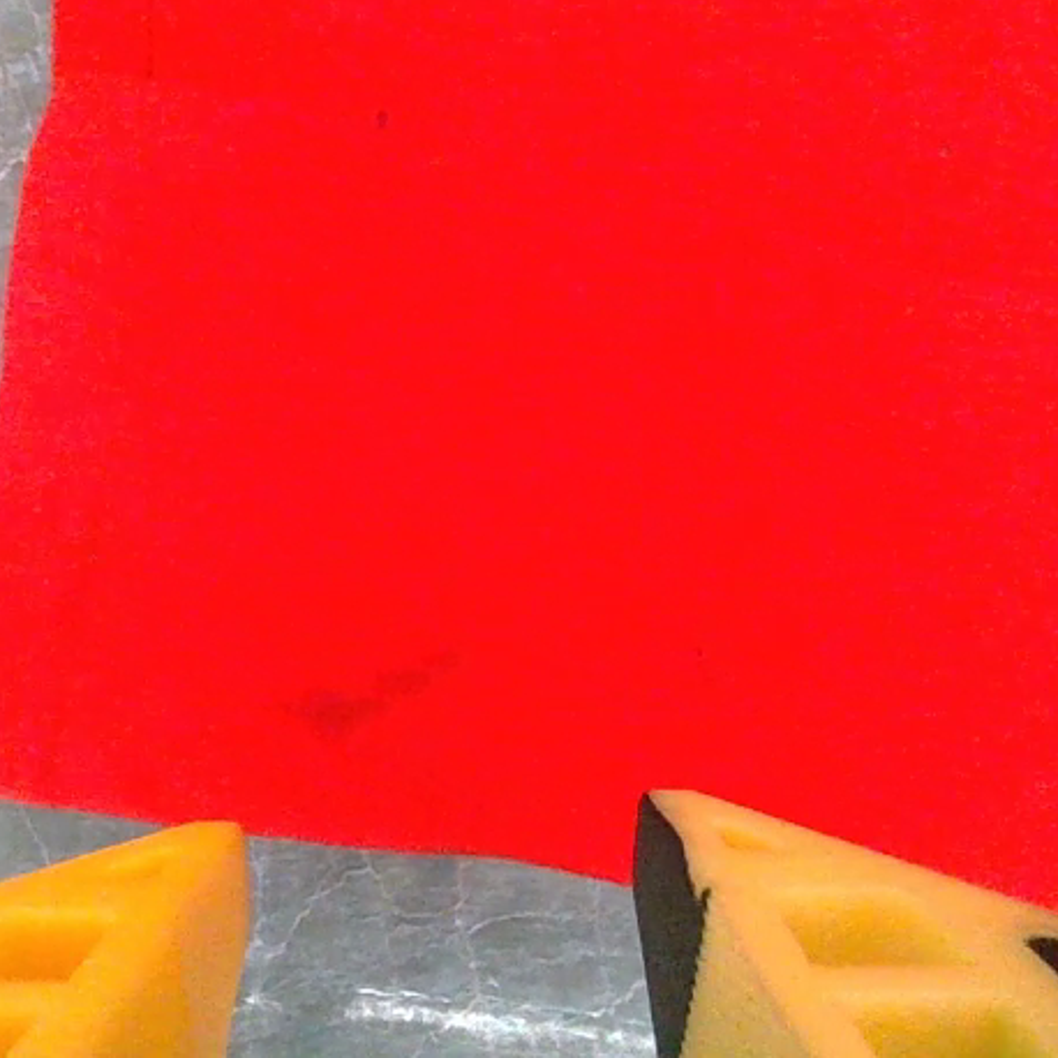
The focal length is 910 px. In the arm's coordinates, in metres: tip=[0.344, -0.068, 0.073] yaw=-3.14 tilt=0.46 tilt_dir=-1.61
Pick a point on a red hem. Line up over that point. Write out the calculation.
Red hem: at (576, 368)
Spot straight below the gripper: (436, 719)
Gap right in the picture ~ 0.024 m
Gap up in the picture ~ 0.058 m
Picture right, in the arm's axes = (cos(yaw), sin(yaw)) = (cos(-3.14), sin(-3.14)) = (-1.000, -0.002)
Picture up, in the arm's axes = (-sin(yaw), cos(yaw)) = (0.002, -1.000)
Move = gap right * picture right + gap up * picture up = 0.024 * (-1.000, -0.002) + 0.058 * (0.002, -1.000) = (-0.024, -0.058) m
Target = tip + move = (0.344, -0.068) + (-0.024, -0.058) = (0.320, -0.126) m
Distance to move = sqrt((-0.024)**2 + (-0.058)**2) = 0.063 m
Already lined up (within 0.02 m)? 0.063 >= 0.02, so no
